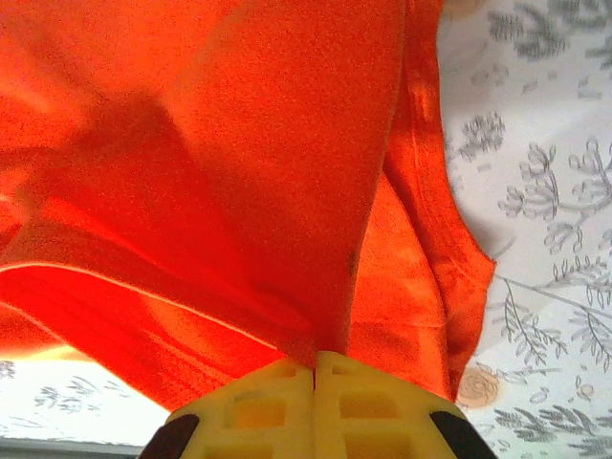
Prompt: Depth estimate for the t-shirt at [191, 144], please. Reply in plain English.
Response: The depth is 16.0 cm.

Prompt: Depth comparison between the spot at [555, 144] and the spot at [558, 415]: which is farther? Reply in plain English.
Response: The spot at [558, 415] lies farther out.

Prompt: Please compute the straight-line distance between the t-shirt at [191, 144] and the spot at [558, 415]. Reply in plain English.
Response: I get 23.6 cm.

